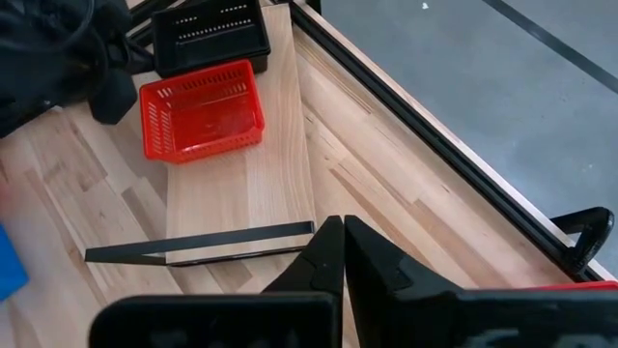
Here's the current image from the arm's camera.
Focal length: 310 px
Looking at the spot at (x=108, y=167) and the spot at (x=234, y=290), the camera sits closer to the spot at (x=234, y=290).
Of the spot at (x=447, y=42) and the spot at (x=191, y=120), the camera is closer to the spot at (x=191, y=120).
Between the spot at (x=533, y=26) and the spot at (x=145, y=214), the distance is 199.1 centimetres.
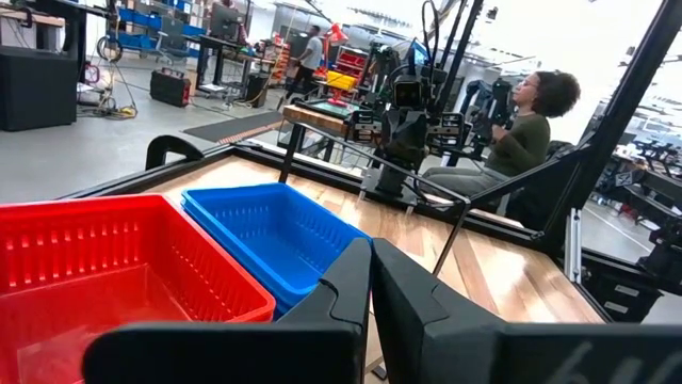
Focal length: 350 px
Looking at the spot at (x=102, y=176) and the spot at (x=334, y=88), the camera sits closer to the spot at (x=334, y=88).
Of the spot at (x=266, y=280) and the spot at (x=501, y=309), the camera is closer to the spot at (x=266, y=280).
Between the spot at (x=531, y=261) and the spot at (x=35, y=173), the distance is 289.1 centimetres.
